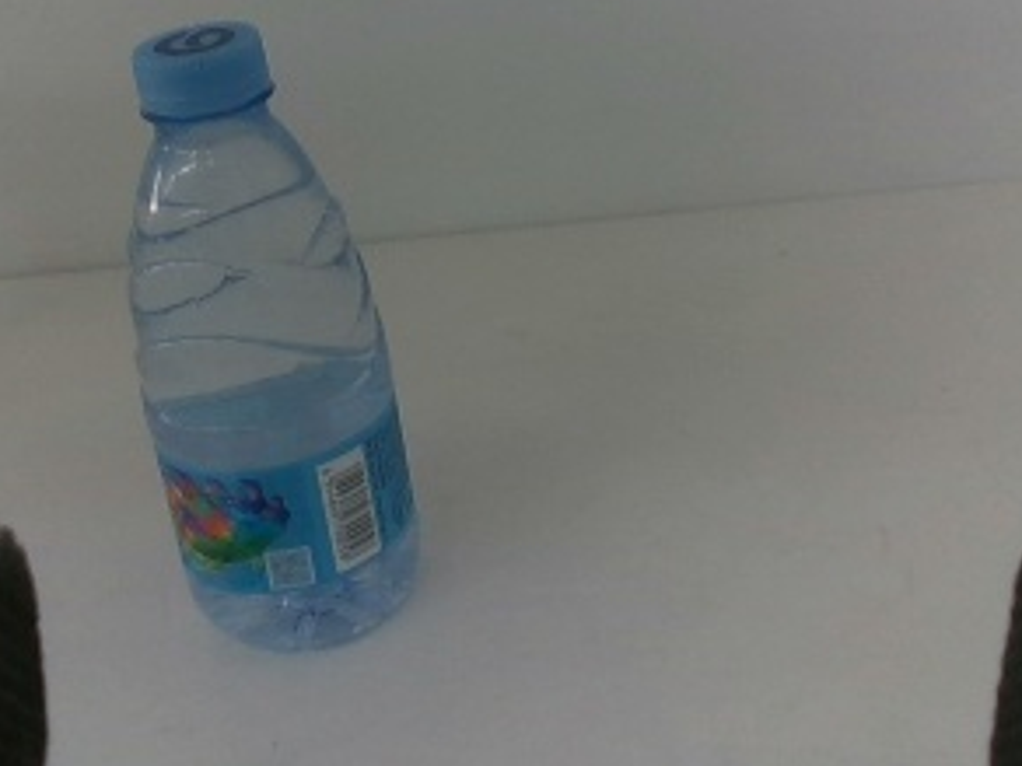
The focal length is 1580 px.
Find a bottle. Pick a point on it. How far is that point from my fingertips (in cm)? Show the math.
Where the fingertips would meet: pixel (526, 642), depth ≈ 11.9 cm
Bottle: pixel (264, 358), depth ≈ 38.3 cm
Ahead = object depth - fingertip depth = 38.3 - 11.9 = 26.4 cm
Right of the fingertips ≈ -4.9 cm
Down from the fingertips ≈ 0.2 cm
Straight-line distance = √(ahead² + right² + down²) = √(26.4² + (-4.9)² + 0.2²) = 26.9 cm
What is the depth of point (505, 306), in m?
0.58
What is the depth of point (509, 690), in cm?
39.6
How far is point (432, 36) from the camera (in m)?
0.63
